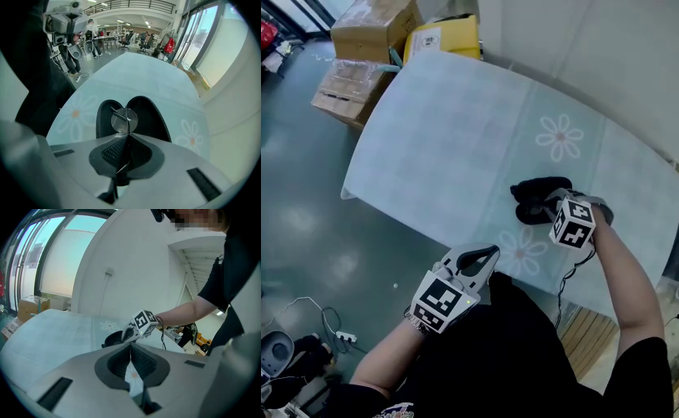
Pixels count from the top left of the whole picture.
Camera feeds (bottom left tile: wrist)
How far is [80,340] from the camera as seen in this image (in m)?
0.244

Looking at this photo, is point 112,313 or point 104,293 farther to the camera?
point 112,313

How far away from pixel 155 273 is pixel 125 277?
0.543 m

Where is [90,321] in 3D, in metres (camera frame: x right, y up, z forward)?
(-0.310, -0.064, 0.426)

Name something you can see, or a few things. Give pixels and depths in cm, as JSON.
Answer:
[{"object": "case", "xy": [111, 340], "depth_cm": 29.2}]

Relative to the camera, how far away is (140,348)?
0.080 meters

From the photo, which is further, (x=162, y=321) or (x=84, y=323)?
(x=84, y=323)

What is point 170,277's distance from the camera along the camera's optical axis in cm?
106.2

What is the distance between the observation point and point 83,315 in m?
0.458

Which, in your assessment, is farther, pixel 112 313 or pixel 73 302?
pixel 112 313

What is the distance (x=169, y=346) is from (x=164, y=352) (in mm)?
517

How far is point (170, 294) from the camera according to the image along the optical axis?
1239 millimetres

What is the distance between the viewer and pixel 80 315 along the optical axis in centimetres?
43.7

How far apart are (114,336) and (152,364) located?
297 mm

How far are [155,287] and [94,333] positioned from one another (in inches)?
43.29

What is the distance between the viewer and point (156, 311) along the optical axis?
1221mm

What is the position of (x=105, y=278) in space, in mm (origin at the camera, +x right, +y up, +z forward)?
(-302, 420, 661)

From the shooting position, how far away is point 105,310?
803mm
